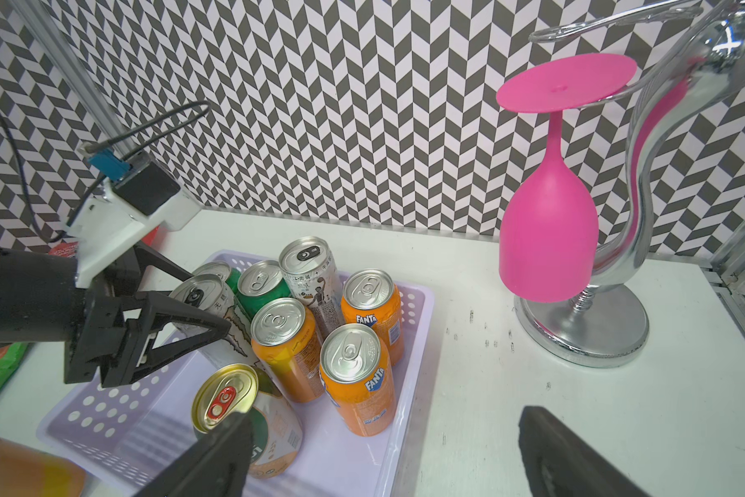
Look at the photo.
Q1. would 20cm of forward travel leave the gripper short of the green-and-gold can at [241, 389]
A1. No.

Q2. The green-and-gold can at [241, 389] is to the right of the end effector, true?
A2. No.

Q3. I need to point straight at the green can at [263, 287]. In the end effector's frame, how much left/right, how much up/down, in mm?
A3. Left by 120mm and down by 76mm.

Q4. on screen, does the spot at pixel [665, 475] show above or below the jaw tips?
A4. Below.

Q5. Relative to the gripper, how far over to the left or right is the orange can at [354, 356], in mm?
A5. Left by 14mm.

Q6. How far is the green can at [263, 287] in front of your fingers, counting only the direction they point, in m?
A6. 0.201m.

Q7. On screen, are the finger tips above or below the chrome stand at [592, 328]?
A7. Below.

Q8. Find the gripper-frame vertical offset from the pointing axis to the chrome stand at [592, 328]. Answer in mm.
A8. Down by 131mm.

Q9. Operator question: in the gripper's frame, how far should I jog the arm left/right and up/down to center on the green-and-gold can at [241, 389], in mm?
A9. Left by 110mm and down by 108mm.

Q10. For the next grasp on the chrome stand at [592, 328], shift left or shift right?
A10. Right.

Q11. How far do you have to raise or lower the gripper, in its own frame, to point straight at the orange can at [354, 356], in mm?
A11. Down by 88mm.

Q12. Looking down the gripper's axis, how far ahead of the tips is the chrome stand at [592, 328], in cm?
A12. 20.7cm.

